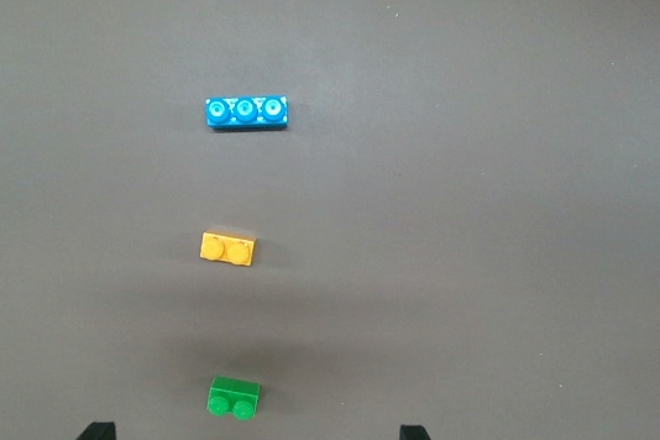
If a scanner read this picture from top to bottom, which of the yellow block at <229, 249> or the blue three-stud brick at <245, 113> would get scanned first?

the blue three-stud brick

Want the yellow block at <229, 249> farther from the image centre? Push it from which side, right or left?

right

